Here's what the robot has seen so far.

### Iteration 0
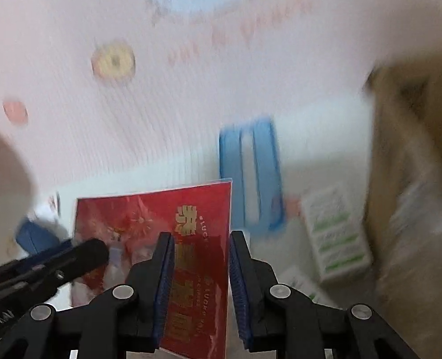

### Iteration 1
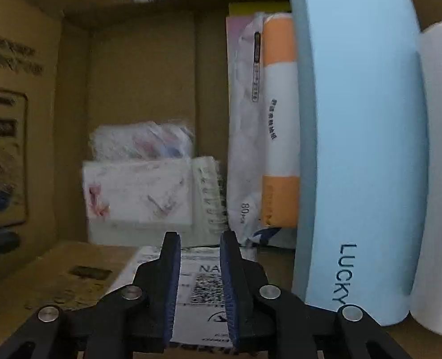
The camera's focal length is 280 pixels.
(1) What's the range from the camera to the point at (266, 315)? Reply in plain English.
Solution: Approximately 7.2 centimeters.
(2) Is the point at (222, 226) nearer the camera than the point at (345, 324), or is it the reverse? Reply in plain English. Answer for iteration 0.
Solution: Closer: the point at (345, 324)
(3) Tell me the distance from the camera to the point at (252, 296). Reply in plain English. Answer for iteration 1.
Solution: Looks like 7.8 centimeters.
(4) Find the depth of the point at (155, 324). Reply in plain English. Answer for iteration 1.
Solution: That's 6.7 centimeters.
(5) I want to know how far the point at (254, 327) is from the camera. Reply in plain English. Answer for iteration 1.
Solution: It's roughly 6.9 centimeters from the lens.
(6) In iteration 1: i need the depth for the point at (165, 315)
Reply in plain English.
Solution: Approximately 7.2 centimeters.
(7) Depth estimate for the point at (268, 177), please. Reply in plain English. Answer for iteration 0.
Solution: Close to 32.6 centimeters.
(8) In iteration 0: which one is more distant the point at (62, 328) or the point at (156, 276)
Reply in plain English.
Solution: The point at (156, 276) is the more distant one.
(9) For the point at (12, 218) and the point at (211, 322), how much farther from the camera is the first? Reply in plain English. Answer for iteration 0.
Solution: The point at (12, 218) is 38.9 centimeters farther back.
